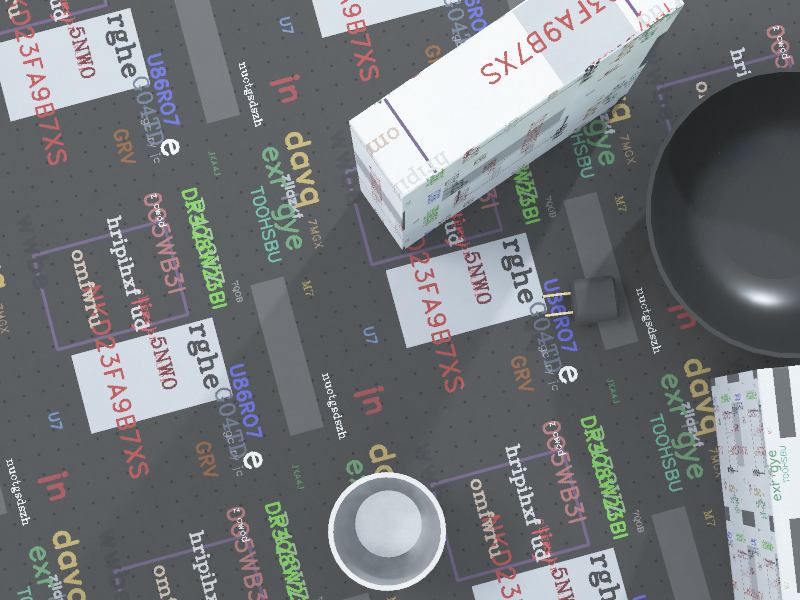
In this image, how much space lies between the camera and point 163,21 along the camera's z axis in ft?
4.176

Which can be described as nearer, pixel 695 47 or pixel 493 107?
pixel 493 107

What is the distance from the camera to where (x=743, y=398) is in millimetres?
1140

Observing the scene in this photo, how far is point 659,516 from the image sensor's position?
1.248 meters

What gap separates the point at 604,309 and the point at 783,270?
0.409 ft

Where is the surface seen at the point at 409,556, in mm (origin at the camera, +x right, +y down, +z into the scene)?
(6, 165, 1219)

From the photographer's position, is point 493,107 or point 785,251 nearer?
point 493,107

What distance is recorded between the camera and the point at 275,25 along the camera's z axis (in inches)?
50.10

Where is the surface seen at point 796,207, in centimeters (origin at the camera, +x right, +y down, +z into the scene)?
(26.3, -6.1, 125.9)

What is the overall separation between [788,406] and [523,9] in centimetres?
28.1

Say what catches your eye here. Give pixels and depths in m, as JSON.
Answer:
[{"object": "charger", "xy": [591, 300], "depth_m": 1.237}, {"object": "cup", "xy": [387, 531], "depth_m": 1.243}]

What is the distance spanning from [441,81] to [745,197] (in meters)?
0.343

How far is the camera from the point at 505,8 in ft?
4.177

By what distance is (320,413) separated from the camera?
1.253 metres

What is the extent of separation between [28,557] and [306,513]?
0.185 m

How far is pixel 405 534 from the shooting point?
124.3 centimetres

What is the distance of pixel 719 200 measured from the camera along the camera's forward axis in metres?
1.259

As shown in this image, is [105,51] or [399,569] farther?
[105,51]
